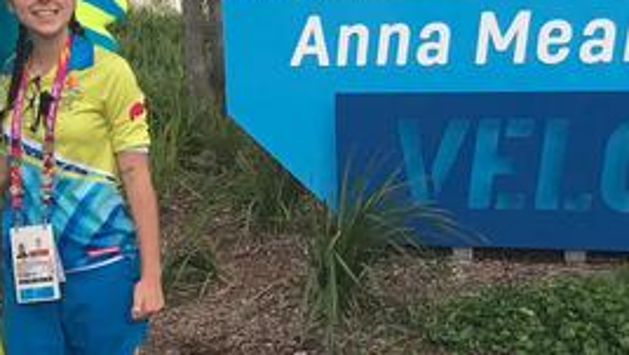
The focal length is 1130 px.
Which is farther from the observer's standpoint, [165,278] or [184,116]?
[184,116]

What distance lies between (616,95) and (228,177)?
243cm

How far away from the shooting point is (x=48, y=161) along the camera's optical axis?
9.30 ft

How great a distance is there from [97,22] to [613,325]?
8.34 ft

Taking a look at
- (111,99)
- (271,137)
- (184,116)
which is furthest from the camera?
(184,116)

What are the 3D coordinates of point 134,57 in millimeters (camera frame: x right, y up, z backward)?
(-1930, 1293, -12234)

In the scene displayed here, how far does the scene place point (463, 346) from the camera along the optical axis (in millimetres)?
4787

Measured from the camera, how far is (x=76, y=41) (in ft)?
9.64

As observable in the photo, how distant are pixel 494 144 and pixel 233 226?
1570 mm

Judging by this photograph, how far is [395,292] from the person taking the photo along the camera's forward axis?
17.4 feet

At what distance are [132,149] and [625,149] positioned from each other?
11.2 feet

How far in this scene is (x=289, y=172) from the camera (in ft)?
20.8

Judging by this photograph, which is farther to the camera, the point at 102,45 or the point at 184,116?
the point at 184,116

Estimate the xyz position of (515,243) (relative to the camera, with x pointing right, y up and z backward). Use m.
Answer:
(1.06, -0.35, -5.90)

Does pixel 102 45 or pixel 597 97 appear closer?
pixel 102 45

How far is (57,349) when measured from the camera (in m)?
2.98

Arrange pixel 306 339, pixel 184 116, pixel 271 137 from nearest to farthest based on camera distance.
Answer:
pixel 306 339 → pixel 271 137 → pixel 184 116

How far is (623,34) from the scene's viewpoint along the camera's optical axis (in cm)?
577

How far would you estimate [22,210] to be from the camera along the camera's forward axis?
287 cm

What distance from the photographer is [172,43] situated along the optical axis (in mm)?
13009

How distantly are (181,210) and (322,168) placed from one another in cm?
98

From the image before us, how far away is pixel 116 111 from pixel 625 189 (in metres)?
3.50

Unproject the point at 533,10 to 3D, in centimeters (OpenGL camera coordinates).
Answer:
(116, 88, -587)
